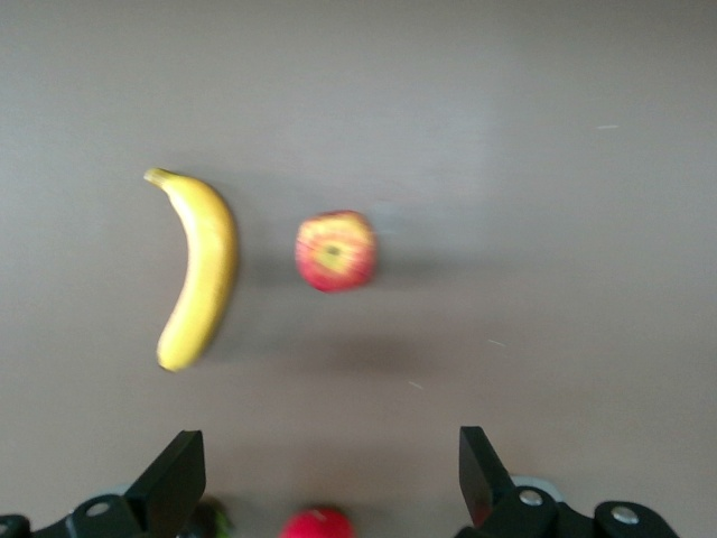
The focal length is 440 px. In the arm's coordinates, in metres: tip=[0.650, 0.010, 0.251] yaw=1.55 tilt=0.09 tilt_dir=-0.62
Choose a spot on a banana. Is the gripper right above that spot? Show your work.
Banana: at (205, 215)
Where the gripper would land: (365, 294)
Gap right in the picture ≈ -0.139 m
Gap up in the picture ≈ 0.078 m
Picture right, in the arm's axes = (cos(yaw), sin(yaw)) = (cos(1.55), sin(1.55)) = (0.021, 1.000)
Picture up, in the arm's axes = (-sin(yaw), cos(yaw)) = (-1.000, 0.021)
Move = gap right * picture right + gap up * picture up = -0.139 * (0.021, 1.000) + 0.078 * (-1.000, 0.021) = (-0.081, -0.137) m
New position = tip + move = (0.650, 0.010) + (-0.081, -0.137) = (0.569, -0.127) m
Distance to move = sqrt((-0.081)^2 + (-0.137)^2) = 0.159 m
Lined up (within 0.02 m)? 0.159 >= 0.02, so no
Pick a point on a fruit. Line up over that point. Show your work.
Fruit: at (334, 241)
Where the gripper would land: (365, 294)
Gap right in the picture ≈ -0.022 m
Gap up in the picture ≈ 0.057 m
Picture right, in the arm's axes = (cos(yaw), sin(yaw)) = (cos(1.55), sin(1.55)) = (0.021, 1.000)
Picture up, in the arm's axes = (-sin(yaw), cos(yaw)) = (-1.000, 0.021)
Move = gap right * picture right + gap up * picture up = -0.022 * (0.021, 1.000) + 0.057 * (-1.000, 0.021) = (-0.057, -0.021) m
New position = tip + move = (0.650, 0.010) + (-0.057, -0.021) = (0.593, -0.011) m
Distance to move = sqrt((-0.057)^2 + (-0.021)^2) = 0.061 m
Lined up already (within 0.02 m)? 0.061 >= 0.02, so no
